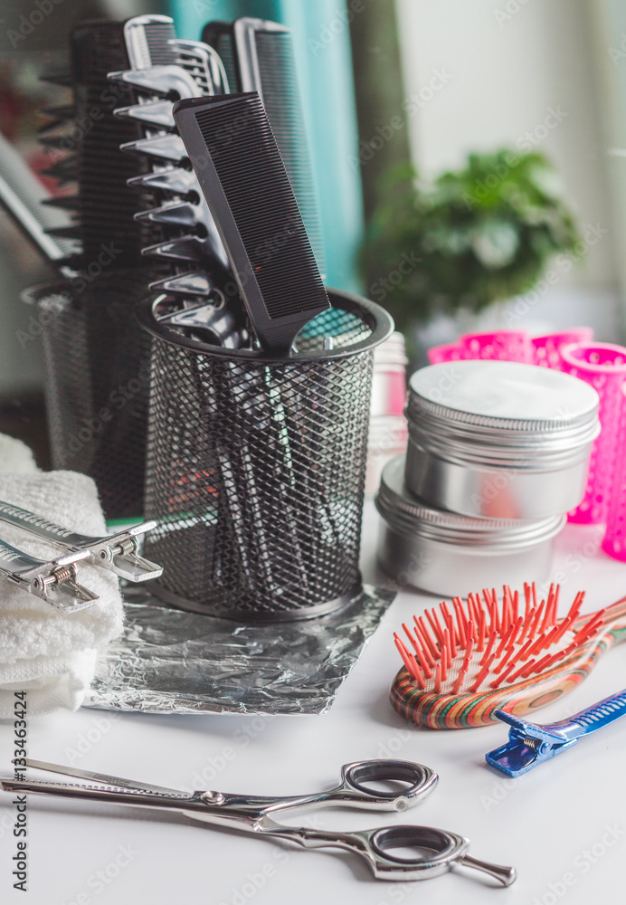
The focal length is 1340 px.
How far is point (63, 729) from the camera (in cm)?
44.5
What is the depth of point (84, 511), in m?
0.470
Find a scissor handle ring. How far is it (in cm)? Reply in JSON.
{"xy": [418, 839], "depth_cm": 39.5}
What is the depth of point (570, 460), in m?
0.489
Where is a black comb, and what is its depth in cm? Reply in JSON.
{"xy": [253, 213], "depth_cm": 44.6}
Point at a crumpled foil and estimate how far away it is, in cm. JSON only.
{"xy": [232, 661], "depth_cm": 46.8}
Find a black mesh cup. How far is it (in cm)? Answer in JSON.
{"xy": [260, 468], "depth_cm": 47.2}
